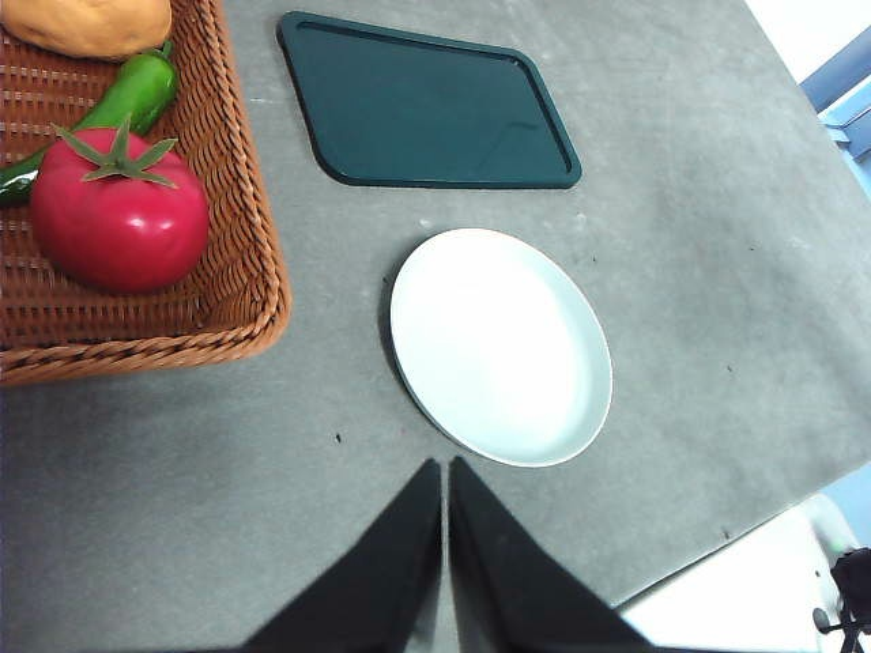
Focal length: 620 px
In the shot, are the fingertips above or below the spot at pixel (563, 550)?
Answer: above
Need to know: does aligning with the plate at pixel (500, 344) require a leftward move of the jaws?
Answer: no
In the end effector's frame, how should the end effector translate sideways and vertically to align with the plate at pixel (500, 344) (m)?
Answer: right 0.039 m; down 0.100 m
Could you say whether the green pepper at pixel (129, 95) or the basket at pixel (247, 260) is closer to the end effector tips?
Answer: the basket
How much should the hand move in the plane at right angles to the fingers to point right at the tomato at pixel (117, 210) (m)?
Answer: left 0.148 m; up 0.023 m
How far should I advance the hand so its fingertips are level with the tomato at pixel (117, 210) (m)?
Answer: 0.175 m
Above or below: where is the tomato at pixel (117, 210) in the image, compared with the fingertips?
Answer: above
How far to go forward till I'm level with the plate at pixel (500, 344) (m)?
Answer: 0.316 m
